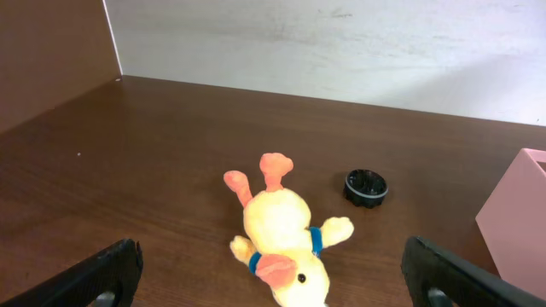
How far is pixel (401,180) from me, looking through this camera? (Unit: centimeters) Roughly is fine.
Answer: The range from the camera to pixel (401,180) is 39 centimeters.
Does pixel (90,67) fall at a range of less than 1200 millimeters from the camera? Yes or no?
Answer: yes
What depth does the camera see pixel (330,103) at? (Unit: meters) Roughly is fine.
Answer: From the lens, pixel (330,103) is about 0.60 meters away.
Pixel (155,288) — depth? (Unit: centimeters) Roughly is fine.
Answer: The z-distance from the camera to pixel (155,288) is 25 centimeters.
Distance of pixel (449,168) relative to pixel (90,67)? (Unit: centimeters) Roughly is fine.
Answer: distance from pixel (90,67) to pixel (449,168) is roughly 73 centimeters
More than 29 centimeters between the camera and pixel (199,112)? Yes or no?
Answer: yes
